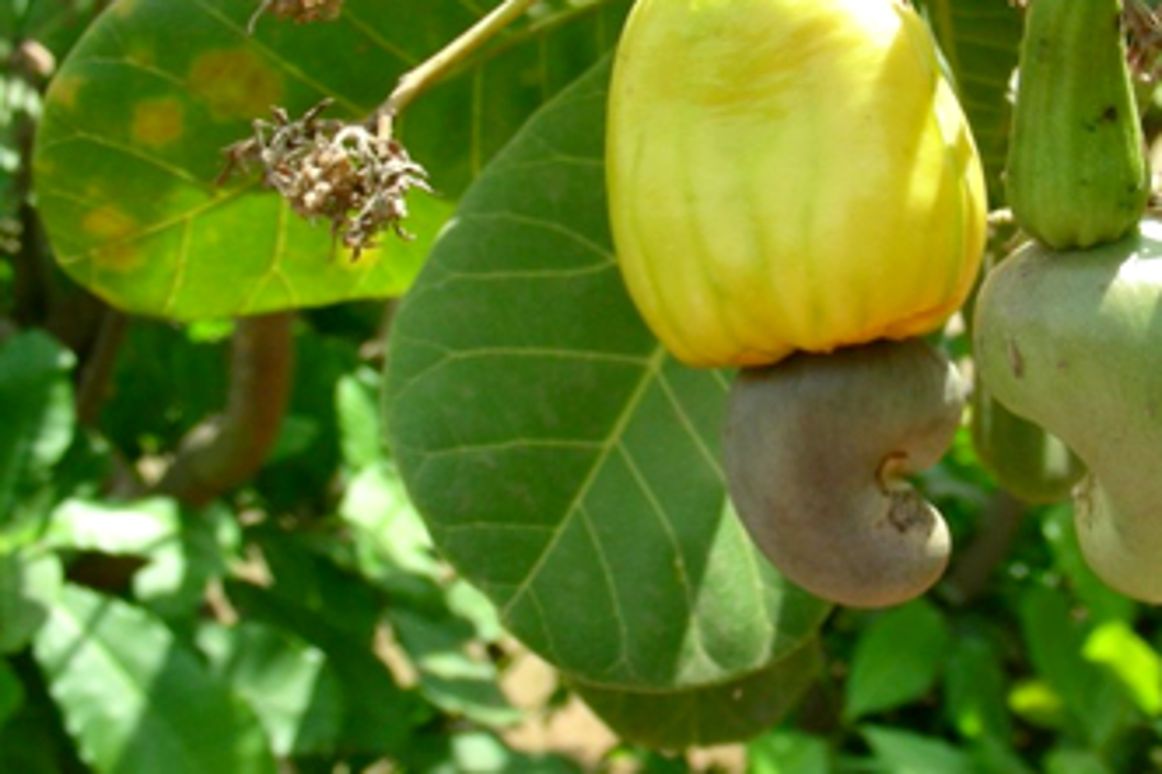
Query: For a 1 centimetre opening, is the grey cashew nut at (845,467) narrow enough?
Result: No
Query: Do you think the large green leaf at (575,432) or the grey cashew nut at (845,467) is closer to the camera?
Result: grey cashew nut
